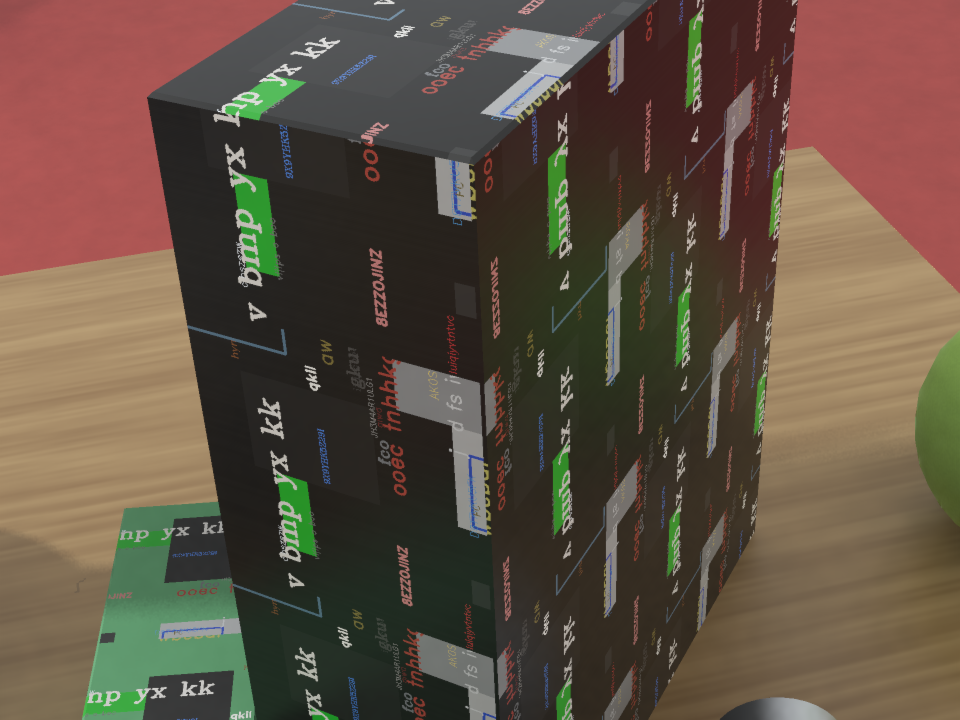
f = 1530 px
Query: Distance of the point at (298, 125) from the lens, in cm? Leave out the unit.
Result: 24.6
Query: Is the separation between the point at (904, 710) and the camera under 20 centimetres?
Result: no
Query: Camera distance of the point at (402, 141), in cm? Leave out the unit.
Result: 23.9
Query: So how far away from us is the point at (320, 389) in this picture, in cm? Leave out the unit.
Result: 27.6
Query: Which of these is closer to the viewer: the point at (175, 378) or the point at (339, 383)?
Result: point at (339, 383)
